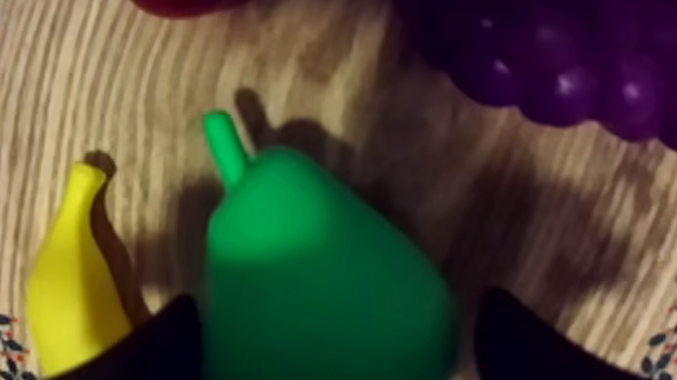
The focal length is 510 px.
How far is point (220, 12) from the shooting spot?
0.14 metres

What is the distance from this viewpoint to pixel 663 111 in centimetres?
9.6

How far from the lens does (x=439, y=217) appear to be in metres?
0.15

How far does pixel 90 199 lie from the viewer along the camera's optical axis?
140 mm

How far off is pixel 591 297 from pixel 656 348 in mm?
35

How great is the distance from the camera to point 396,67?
0.14 meters

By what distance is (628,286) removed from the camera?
14.3 centimetres

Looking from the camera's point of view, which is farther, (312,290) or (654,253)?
(654,253)

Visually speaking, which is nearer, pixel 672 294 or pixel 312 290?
pixel 312 290

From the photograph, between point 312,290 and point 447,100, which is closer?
point 312,290

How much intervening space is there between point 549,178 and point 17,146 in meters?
0.17

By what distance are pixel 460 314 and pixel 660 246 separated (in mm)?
70

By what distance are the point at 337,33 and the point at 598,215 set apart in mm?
96

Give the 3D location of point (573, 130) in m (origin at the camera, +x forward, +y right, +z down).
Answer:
(0.137, 0.069, -0.018)

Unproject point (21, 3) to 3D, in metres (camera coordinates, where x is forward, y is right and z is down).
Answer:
(0.133, -0.104, -0.061)

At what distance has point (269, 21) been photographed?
0.14 m

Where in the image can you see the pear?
(319, 301)

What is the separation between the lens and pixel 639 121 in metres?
0.10
